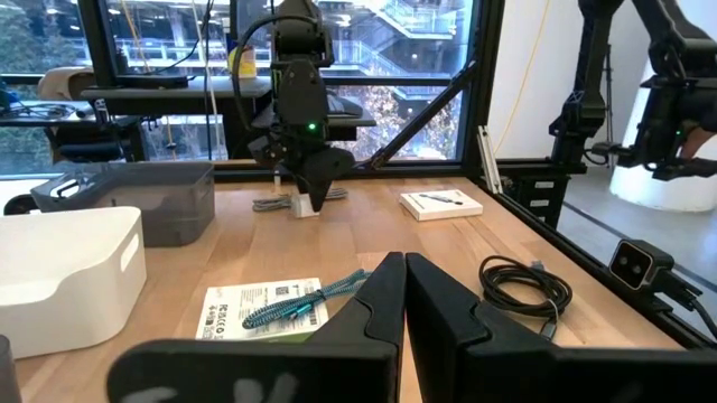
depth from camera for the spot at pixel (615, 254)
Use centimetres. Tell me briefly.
The camera is 41.6 cm from the spot at pixel (615, 254).
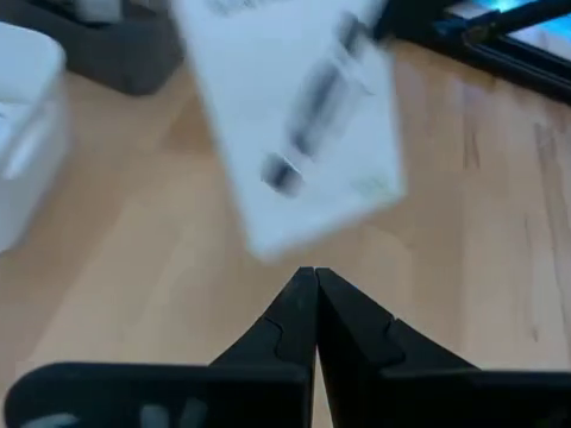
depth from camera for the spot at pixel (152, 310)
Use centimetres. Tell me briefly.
The camera is 25.0 cm from the spot at pixel (152, 310).
